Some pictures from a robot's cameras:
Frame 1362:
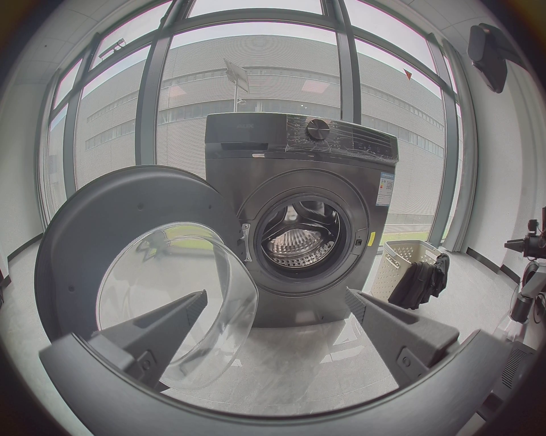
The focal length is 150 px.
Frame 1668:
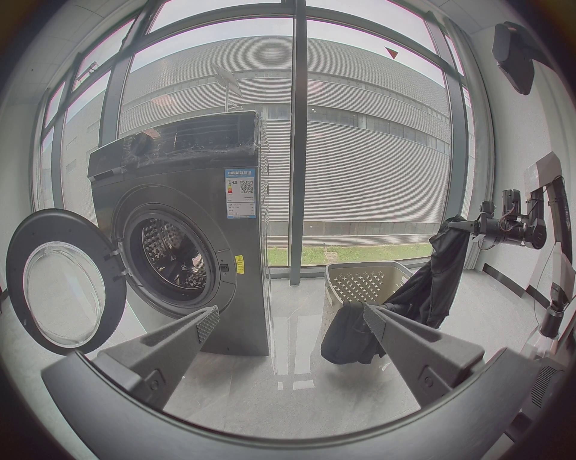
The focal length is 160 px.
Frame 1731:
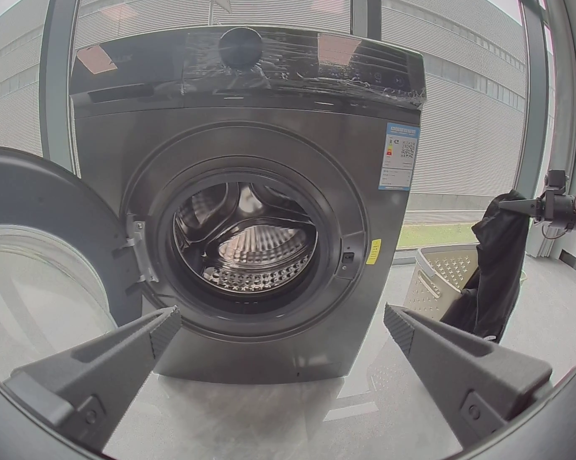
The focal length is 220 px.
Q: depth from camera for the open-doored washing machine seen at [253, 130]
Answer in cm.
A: About 28.6cm from the camera.
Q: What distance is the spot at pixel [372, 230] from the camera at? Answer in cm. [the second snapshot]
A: Depth: 111.4cm.
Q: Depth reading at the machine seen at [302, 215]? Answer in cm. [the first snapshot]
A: The camera is 73.4cm from the machine seen at [302, 215].
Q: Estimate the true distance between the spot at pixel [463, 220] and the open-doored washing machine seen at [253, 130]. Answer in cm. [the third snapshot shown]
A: Close to 157.8cm.
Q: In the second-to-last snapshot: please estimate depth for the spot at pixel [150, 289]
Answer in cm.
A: Roughly 41.2cm from the viewpoint.
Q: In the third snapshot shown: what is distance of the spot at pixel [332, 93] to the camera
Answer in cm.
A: Roughly 26.5cm.
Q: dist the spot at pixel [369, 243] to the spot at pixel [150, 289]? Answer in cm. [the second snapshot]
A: Close to 135.6cm.
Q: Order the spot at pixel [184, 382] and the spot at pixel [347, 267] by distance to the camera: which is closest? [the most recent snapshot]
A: The spot at pixel [347, 267] is closest.
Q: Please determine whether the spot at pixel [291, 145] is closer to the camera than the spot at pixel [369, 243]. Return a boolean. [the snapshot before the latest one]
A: True
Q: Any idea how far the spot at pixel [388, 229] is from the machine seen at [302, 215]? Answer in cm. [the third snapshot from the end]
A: ~112.3cm
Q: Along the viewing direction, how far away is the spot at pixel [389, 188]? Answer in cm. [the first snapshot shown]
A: Close to 40.7cm.
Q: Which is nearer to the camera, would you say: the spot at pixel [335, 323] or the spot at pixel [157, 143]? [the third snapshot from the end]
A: The spot at pixel [335, 323] sits closer.
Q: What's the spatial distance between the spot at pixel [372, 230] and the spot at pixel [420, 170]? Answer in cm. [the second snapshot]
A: About 66.1cm.
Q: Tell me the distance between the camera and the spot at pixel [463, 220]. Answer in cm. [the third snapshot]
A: Somewhere near 125.2cm.
